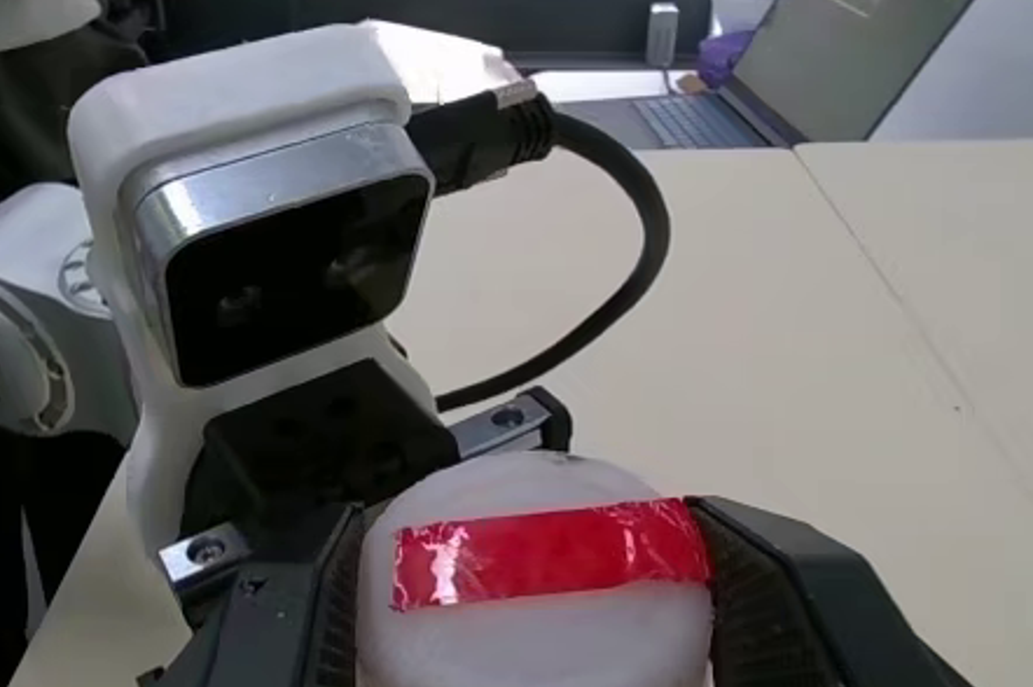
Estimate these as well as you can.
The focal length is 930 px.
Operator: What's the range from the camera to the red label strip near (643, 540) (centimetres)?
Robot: 9.3
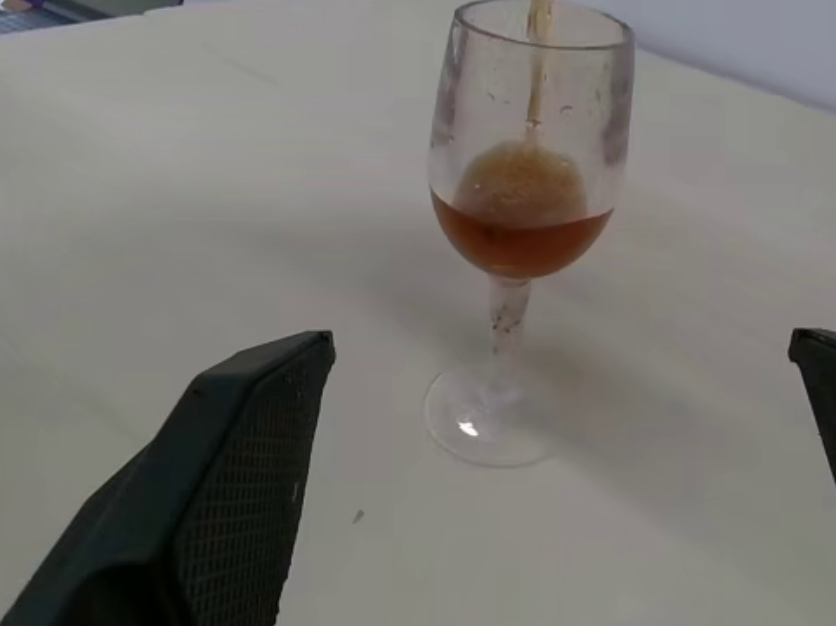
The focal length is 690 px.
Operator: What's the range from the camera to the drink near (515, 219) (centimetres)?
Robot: 23.1
